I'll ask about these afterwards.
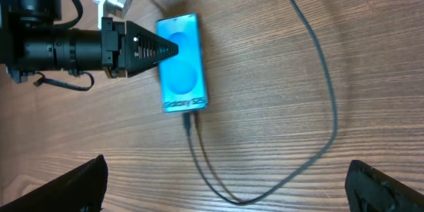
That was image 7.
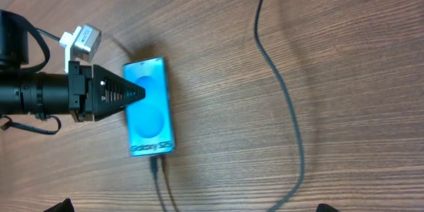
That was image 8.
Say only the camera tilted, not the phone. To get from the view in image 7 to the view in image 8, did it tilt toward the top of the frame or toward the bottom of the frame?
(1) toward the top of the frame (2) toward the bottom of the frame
1
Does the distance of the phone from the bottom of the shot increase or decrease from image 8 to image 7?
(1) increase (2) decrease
1
